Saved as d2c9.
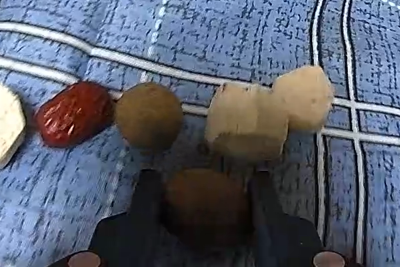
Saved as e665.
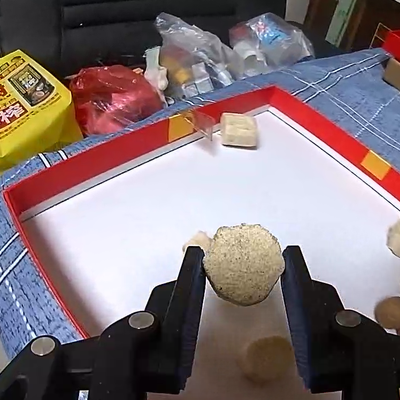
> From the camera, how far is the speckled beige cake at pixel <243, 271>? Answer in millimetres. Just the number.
108
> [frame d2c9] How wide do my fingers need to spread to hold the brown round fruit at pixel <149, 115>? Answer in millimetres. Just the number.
22
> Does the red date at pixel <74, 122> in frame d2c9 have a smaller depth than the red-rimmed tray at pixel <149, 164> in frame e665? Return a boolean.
true
